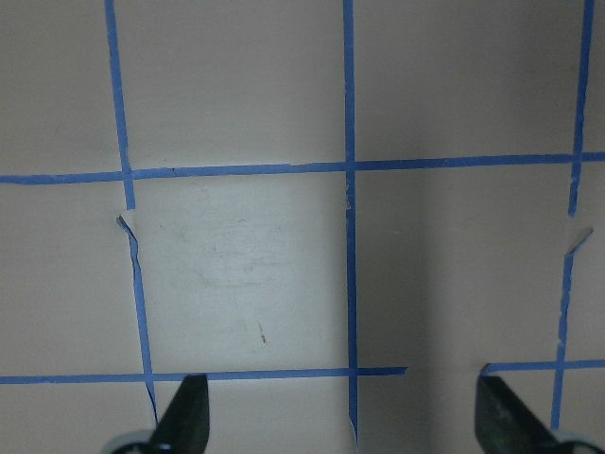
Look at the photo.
<question>Need depth of point (517, 351) from the camera. Round it.</question>
<answer>It's roughly 51 centimetres from the lens.</answer>
<question>the camera and point (217, 210) less than 80 centimetres apart? True or false?</question>
<answer>true</answer>
<question>From the camera, how far is point (47, 283)? Round it.</question>
<answer>Approximately 50 centimetres.</answer>
<question>I want to know how far point (177, 180) is from the camera. Round it.</question>
<answer>About 48 centimetres.</answer>
<question>What distance separates point (47, 283) from point (177, 180)? Round it.</question>
<answer>Roughly 19 centimetres.</answer>
<question>please estimate depth for point (289, 268)
Round it.</question>
<answer>About 49 centimetres from the camera.</answer>
<question>Does point (99, 48) lie beyond 70 centimetres of the camera? True or false?</question>
<answer>false</answer>
